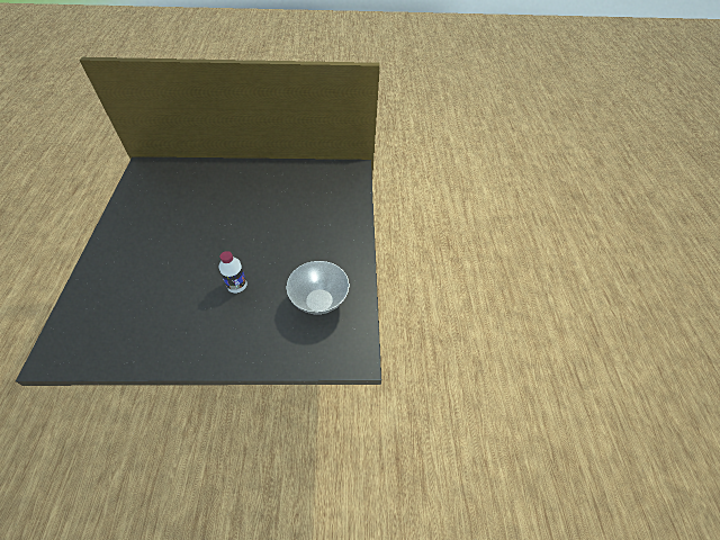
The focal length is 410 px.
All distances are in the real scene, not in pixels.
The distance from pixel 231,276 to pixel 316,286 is 0.225 m.
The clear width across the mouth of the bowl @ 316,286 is 0.156 m.
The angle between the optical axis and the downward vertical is 37°.
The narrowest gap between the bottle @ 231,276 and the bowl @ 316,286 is 0.131 m.
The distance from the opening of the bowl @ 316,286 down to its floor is 0.070 m.
